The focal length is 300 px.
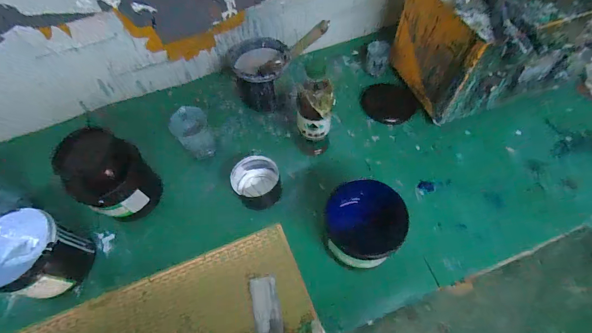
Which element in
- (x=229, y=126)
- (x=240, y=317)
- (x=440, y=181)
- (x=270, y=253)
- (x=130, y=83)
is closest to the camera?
(x=240, y=317)

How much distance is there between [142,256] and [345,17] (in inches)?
29.30

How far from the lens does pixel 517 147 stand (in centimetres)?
65.6

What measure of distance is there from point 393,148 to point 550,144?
1.043ft

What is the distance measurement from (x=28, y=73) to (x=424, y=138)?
2.847ft

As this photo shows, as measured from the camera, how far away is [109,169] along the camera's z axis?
0.50 m

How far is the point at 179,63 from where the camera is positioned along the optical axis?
0.74 metres

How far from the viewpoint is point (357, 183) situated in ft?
1.63

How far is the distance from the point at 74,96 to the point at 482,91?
0.91 meters

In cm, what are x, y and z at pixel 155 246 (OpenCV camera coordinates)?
(-28.0, 15.9, 60.5)

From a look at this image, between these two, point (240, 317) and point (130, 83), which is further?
point (130, 83)

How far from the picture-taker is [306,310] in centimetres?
50.0

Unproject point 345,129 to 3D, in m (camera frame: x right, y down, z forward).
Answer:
(0.111, -0.082, 0.669)

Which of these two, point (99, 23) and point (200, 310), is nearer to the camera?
point (200, 310)

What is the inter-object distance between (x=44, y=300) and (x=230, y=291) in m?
0.32

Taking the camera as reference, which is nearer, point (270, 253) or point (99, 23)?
point (270, 253)

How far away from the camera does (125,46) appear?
26.12 inches

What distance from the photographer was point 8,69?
24.70 inches

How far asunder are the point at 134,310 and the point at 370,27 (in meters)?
0.87

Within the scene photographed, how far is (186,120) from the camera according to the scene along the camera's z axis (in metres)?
0.62

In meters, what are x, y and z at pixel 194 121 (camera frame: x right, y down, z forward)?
(-0.213, -0.093, 0.630)

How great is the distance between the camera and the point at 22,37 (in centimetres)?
59.1

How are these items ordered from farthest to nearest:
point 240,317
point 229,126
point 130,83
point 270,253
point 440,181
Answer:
point 130,83
point 229,126
point 440,181
point 270,253
point 240,317
